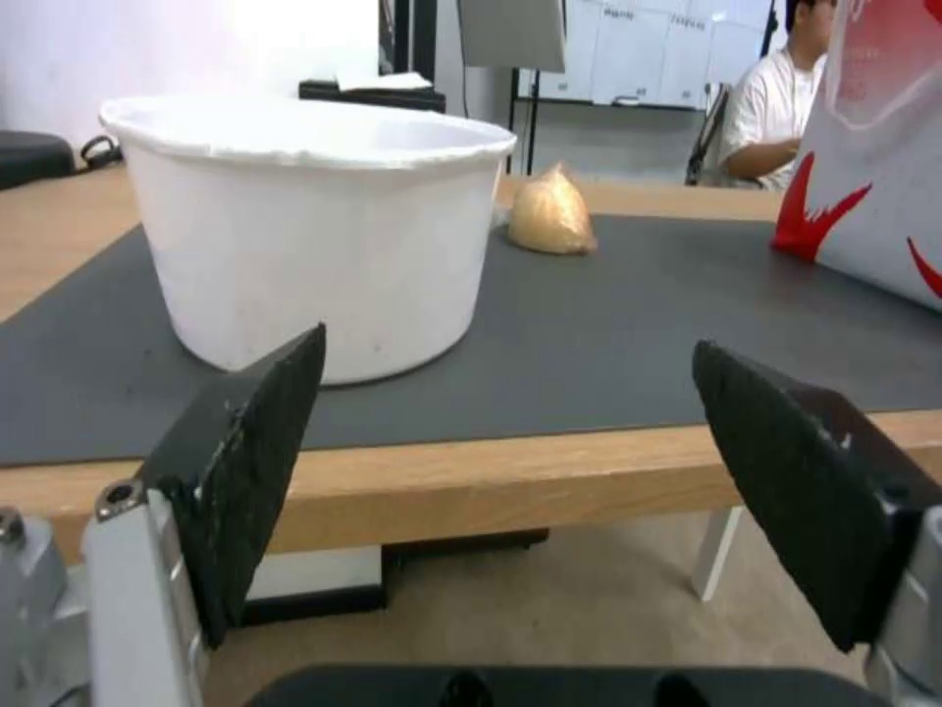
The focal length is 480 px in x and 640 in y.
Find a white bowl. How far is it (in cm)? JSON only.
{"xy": [295, 214], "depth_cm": 21.7}
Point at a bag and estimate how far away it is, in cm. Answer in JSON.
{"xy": [862, 204], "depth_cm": 44.3}
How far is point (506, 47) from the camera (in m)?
1.870
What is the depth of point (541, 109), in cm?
298.1
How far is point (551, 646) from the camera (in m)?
1.081
